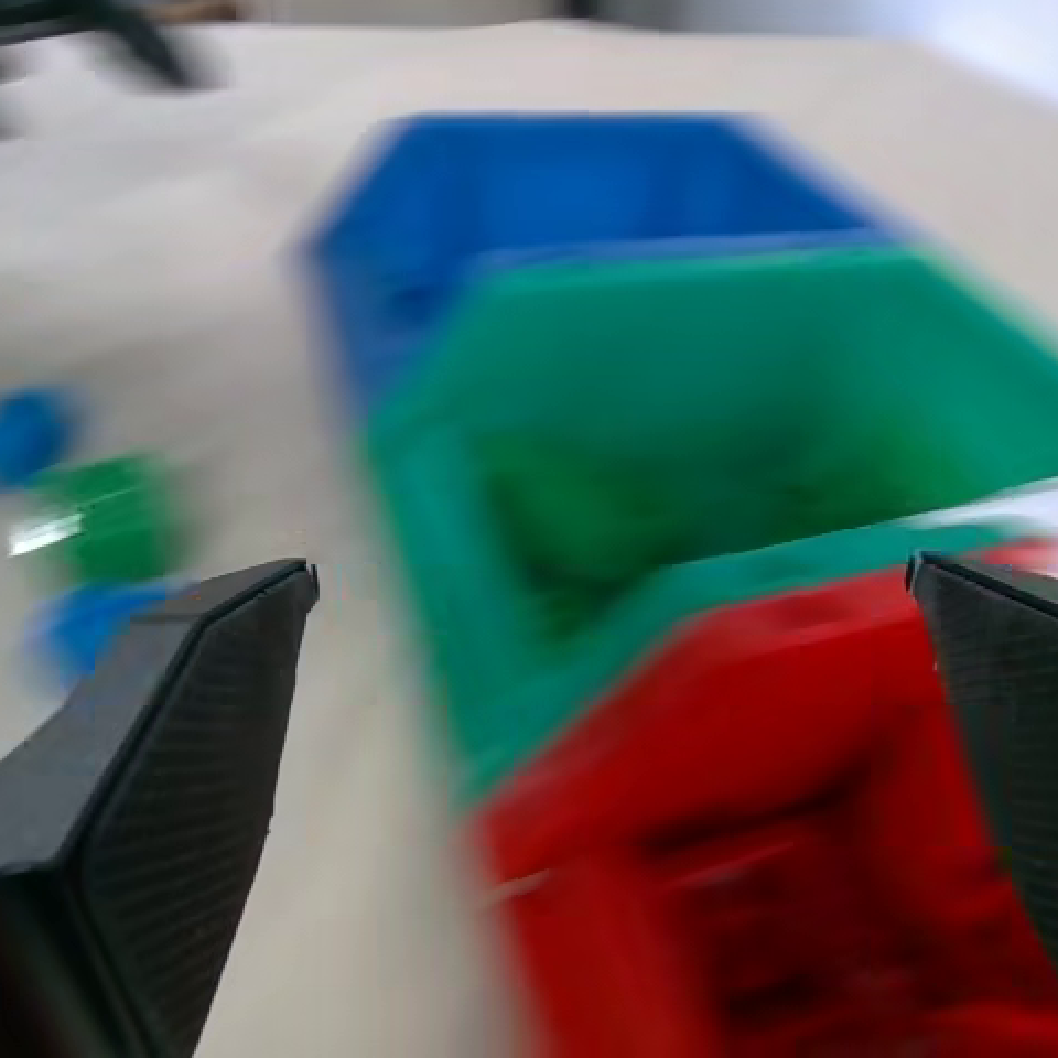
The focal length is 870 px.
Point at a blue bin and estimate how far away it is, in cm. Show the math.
Pixel: (439, 232)
Edges: (322, 286), (766, 141)
Size in pixels = √((766 - 322)² + (286 - 141)²) = 467 px
True size ≈ 17.9 cm
Distance = focal length · true size / size in pixels = 870 · 17.9 / 467 = 33.3 cm
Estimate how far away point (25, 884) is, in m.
0.053
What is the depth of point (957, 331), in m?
0.255
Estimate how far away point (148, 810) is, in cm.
6.2
